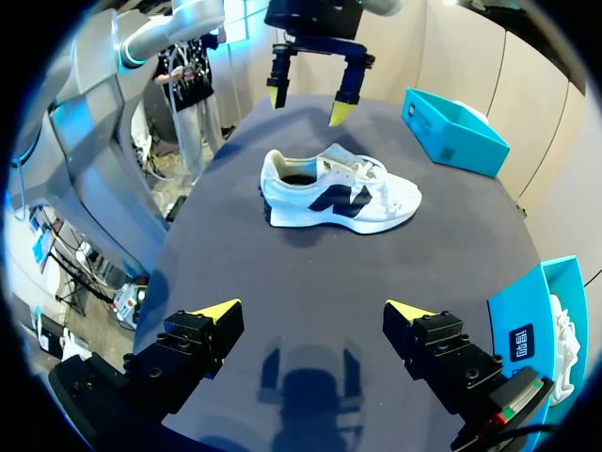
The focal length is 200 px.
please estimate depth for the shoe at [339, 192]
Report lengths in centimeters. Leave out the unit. 29.2
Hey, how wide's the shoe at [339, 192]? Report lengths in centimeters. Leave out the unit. 13.2
